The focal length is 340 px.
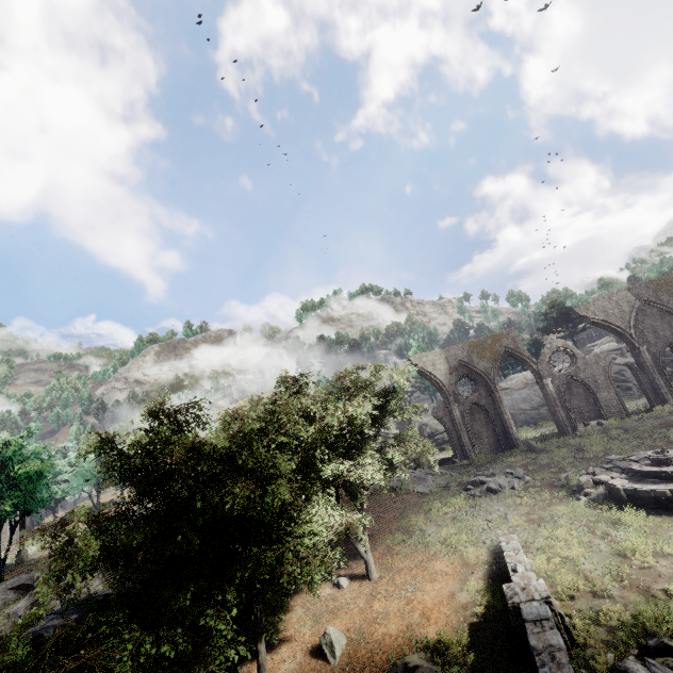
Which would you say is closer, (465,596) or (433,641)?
(433,641)

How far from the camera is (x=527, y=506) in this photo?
18.4m

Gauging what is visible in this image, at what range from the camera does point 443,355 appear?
103 feet

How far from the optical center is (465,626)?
11.9 m

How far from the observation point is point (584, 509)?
54.1 feet

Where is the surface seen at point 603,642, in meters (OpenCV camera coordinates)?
(7.80, 8.96, 9.96)

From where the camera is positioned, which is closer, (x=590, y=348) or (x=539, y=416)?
(x=539, y=416)

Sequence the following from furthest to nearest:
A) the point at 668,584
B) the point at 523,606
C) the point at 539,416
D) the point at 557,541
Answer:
the point at 539,416
the point at 557,541
the point at 668,584
the point at 523,606

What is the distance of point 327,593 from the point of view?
1568 cm

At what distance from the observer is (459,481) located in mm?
24320

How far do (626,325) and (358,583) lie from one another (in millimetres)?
29368

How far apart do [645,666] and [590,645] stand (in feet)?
5.47

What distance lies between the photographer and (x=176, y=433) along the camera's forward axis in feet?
33.1

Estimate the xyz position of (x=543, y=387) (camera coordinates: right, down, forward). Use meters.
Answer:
(17.54, 4.33, 28.82)

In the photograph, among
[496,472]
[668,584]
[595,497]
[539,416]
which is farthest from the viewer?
[539,416]

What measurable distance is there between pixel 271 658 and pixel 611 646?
11.2 m

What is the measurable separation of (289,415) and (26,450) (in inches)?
1103

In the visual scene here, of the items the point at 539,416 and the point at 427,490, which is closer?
the point at 427,490

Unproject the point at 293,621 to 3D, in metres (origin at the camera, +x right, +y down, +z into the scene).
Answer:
(-1.82, 12.09, 14.45)

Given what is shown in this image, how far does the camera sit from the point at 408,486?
24760 mm

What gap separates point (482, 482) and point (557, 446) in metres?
8.05

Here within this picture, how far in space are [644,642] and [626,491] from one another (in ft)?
26.6

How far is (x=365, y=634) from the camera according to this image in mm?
12700
